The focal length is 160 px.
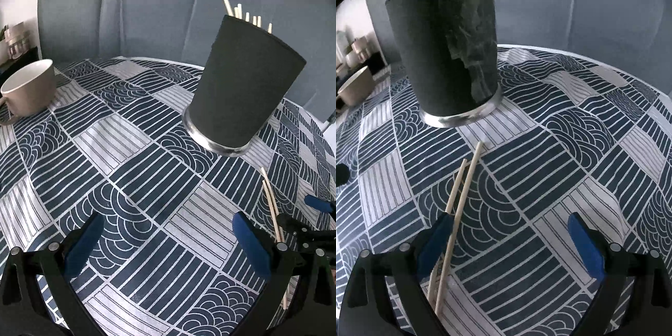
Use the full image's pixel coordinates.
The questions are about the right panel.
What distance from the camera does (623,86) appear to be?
0.230 m

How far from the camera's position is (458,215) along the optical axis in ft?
0.400

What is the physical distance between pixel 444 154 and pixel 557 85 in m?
0.188

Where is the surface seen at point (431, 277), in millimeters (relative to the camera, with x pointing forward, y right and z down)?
(95, -59, 86)

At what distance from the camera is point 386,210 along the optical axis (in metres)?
0.124

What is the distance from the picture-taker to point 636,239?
0.101 metres

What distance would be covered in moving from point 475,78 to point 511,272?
0.173m

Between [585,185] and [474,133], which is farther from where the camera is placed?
[474,133]

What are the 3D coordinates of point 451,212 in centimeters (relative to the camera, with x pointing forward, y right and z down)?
(12.4, -4.4, 3.7)

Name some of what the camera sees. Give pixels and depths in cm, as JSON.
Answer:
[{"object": "tall black holder", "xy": [451, 56], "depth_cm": 10.6}]

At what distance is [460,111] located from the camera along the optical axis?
16.3 centimetres

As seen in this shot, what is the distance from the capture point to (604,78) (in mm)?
239

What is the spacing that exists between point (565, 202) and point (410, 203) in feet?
0.459

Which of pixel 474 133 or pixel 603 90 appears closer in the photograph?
pixel 474 133

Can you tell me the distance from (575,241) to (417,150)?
0.566 ft

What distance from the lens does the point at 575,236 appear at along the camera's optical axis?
0.092 meters

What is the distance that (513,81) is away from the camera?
21.5 centimetres

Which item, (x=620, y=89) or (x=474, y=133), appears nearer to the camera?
(x=474, y=133)
